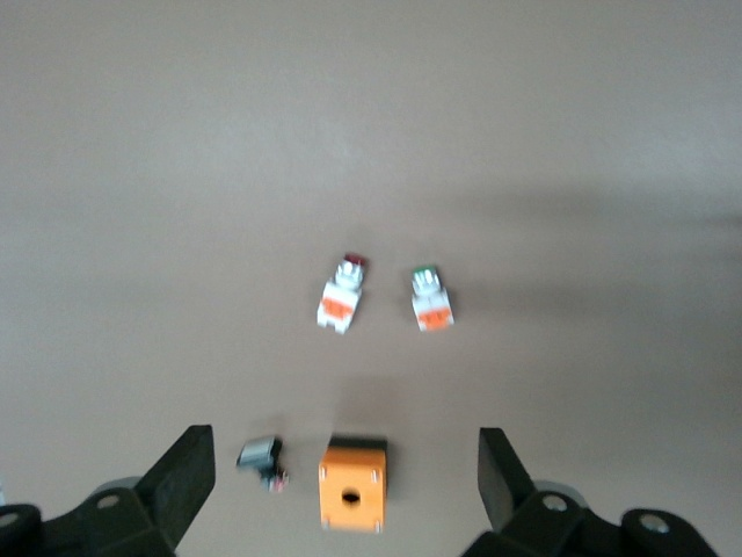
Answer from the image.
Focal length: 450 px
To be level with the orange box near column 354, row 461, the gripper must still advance 324 mm.
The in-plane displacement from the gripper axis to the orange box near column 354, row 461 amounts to 13 mm left and 166 mm down.
